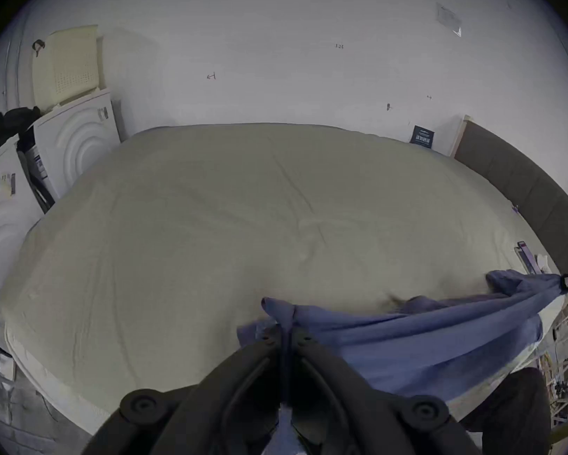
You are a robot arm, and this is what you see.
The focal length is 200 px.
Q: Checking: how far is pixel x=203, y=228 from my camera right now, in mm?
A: 313
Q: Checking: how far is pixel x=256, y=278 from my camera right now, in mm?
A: 250
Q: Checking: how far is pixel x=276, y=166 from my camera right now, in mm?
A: 501
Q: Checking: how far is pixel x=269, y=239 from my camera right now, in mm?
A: 303
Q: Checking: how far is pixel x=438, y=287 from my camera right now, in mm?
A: 249
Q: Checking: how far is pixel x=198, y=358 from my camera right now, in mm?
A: 170
